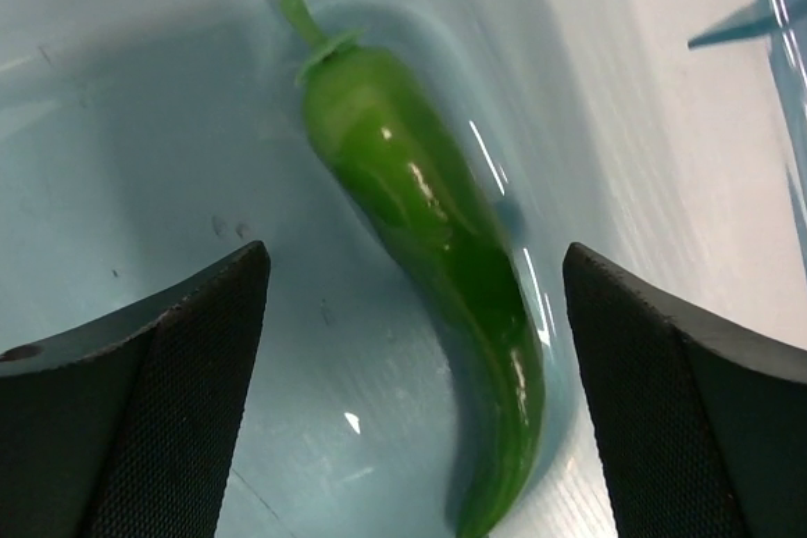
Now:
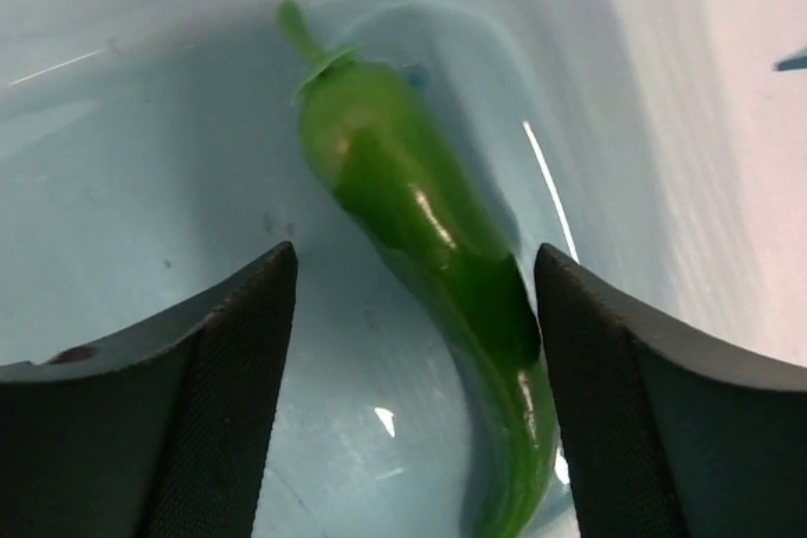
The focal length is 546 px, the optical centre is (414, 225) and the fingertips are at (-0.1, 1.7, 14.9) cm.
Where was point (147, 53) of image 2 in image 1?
[82, 59]
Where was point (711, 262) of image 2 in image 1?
[653, 240]
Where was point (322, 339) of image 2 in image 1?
[281, 341]
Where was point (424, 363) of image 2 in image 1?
[384, 361]
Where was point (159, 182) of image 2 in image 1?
[99, 192]
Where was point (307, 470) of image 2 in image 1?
[273, 472]
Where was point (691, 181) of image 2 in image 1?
[628, 161]
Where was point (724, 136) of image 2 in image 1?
[652, 115]
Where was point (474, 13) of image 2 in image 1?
[413, 10]
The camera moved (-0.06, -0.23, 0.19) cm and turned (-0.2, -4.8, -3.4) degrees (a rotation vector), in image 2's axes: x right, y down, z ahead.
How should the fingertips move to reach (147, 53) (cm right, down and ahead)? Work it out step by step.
Match in image 1: (82, 59)
Lens distortion: small
Without the rotation = (82, 59) rotated by (0.2, 4.8, 3.4) degrees = (151, 47)
Disparity in y = 47 - 53 = -6 px, too small to triangulate
Estimated depth ~ 13.5 cm
Right of the camera = (x - centre x) * depth / focal length = (147 - 414) * 13.5 / 546 = -6.6 cm
Down from the camera = (y - centre y) * depth / focal length = (53 - 225) * 13.5 / 546 = -4.3 cm
From the fingertips = (right, down, depth) - fingertips = (-6.6, -4.3, 13.5) - (-0.1, 1.7, 14.9) = (-6.5, -6.0, -1.4) cm
Between the fingers? no
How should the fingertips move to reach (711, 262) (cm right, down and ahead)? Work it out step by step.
Match in image 1: (653, 240)
Lens distortion: small
Without the rotation = (653, 240) rotated by (0.2, 4.8, 3.4) degrees = (708, 255)
Disparity in y = 255 - 262 = -7 px, too small to triangulate
Estimated depth ~ 16.6 cm
Right of the camera ~ 9.2 cm
Down from the camera ~ 1.1 cm
From the fingertips = (right, down, depth) - fingertips = (9.2, 1.1, 16.6) - (-0.1, 1.7, 14.9) = (9.3, -0.6, 1.7) cm
Between the fingers? no
